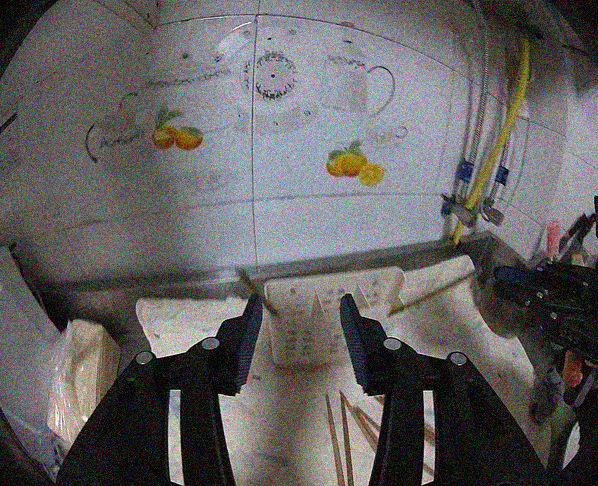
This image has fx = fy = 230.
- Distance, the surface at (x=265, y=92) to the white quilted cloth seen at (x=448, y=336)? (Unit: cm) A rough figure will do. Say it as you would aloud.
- Fifty-two centimetres.
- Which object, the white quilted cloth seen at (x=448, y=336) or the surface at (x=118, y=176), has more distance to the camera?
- The white quilted cloth seen at (x=448, y=336).
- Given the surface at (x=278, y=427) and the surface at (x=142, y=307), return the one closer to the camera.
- The surface at (x=278, y=427).
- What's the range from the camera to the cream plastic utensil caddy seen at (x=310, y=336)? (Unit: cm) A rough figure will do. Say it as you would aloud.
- Twenty-seven centimetres.
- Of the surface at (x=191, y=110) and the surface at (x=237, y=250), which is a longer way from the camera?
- The surface at (x=237, y=250).
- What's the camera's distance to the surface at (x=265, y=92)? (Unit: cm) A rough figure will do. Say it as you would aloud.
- Twenty-three centimetres.
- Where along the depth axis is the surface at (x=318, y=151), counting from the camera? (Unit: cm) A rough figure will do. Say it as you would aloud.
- Twenty-nine centimetres.
